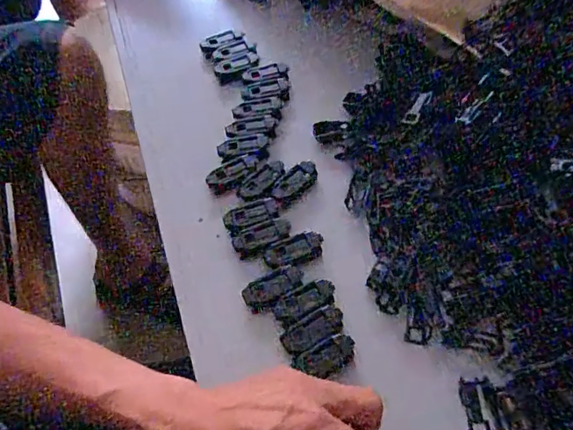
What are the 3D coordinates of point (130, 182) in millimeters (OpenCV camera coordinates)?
(-295, -62, 915)

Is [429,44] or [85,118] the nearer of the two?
[429,44]

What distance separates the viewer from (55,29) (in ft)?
2.11

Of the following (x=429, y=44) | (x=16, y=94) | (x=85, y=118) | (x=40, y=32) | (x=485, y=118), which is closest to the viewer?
(x=485, y=118)

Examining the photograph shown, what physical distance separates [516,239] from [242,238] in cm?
21.4

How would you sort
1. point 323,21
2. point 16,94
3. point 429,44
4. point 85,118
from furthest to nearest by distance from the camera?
point 85,118, point 16,94, point 323,21, point 429,44

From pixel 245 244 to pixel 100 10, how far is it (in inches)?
28.63

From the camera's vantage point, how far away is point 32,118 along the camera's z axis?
76.5cm

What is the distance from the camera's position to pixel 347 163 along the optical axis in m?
0.46

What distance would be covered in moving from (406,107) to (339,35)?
5.11 inches

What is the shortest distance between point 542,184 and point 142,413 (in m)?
0.33

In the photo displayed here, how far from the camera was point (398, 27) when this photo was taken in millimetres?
517

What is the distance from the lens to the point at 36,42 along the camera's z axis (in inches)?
25.93

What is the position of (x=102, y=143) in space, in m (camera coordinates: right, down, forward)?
(-0.326, -0.127, 0.855)

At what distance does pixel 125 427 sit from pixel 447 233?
0.28 m

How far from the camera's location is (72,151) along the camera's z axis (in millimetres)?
820

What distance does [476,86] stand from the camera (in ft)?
1.48

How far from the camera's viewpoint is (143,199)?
0.93m

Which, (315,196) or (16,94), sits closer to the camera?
(315,196)

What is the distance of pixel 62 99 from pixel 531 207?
691 millimetres

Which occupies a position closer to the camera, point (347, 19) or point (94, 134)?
point (347, 19)

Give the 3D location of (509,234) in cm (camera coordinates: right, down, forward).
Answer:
(17.0, 1.5, 39.1)

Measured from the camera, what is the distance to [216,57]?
21.13 inches
